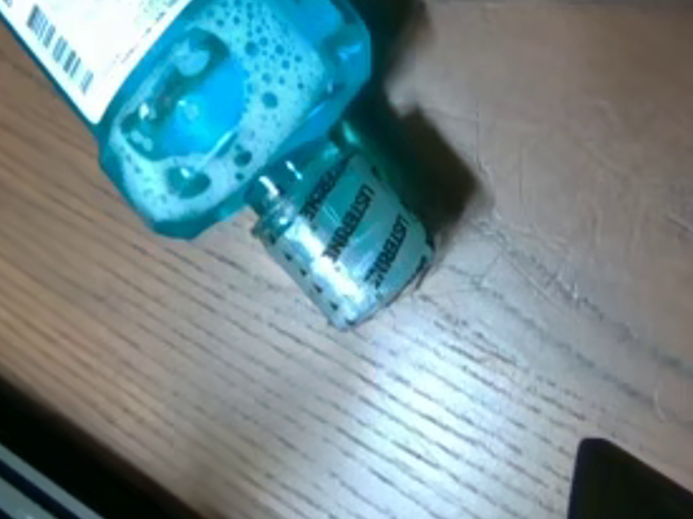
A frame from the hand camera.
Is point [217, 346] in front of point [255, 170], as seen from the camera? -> no
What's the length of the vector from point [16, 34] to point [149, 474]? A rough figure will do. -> roughly 15 cm
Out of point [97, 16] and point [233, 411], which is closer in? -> point [97, 16]
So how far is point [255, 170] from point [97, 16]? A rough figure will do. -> roughly 5 cm
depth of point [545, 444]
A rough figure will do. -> roughly 22 cm
